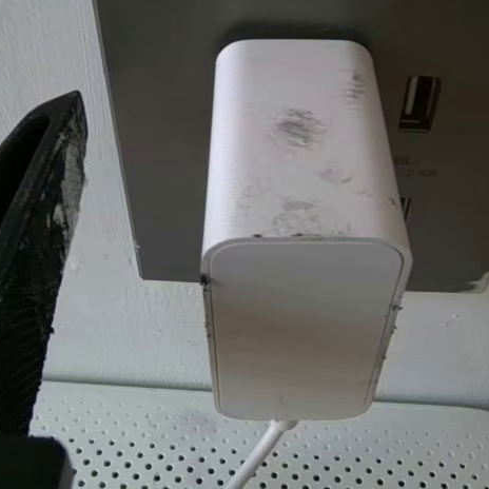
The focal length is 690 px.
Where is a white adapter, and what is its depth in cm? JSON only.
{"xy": [308, 259], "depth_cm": 8.8}
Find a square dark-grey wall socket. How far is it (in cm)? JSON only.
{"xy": [467, 20], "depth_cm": 11.3}
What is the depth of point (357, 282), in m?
0.091
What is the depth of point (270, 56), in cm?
11.1
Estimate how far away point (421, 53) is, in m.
0.118
